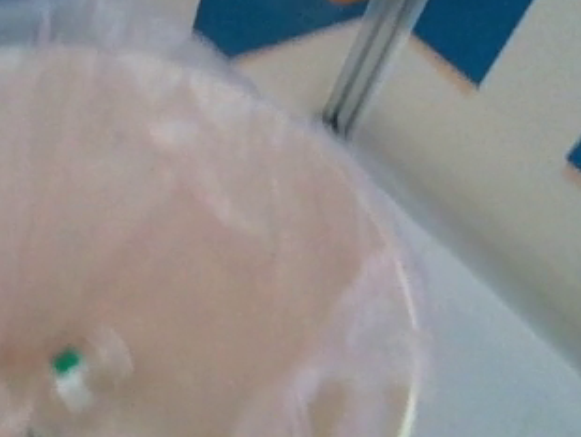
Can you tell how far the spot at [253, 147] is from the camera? About 374 mm
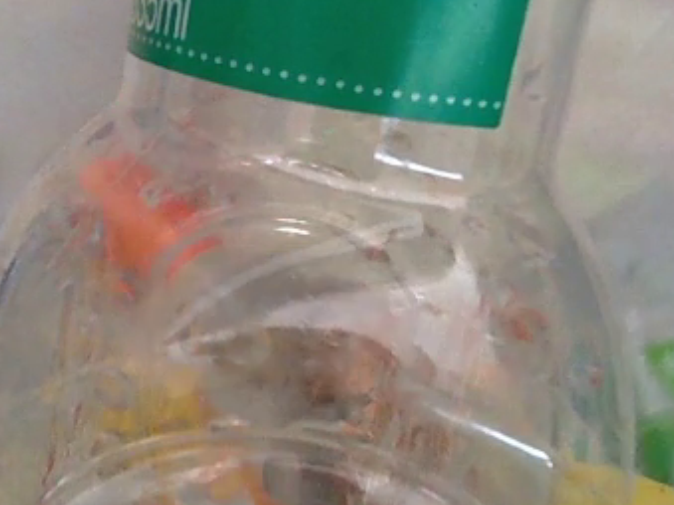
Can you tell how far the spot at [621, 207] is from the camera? About 538 mm
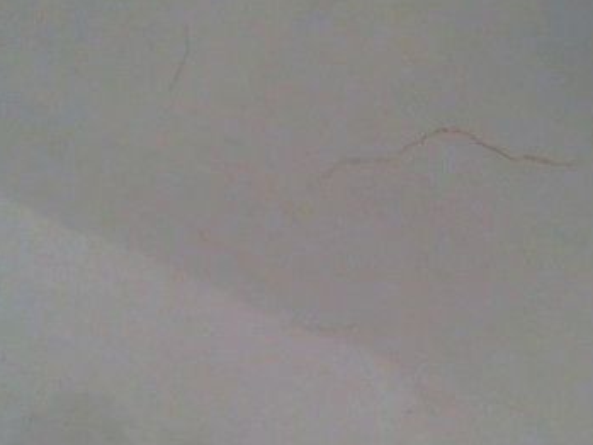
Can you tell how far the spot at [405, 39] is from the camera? About 317 mm
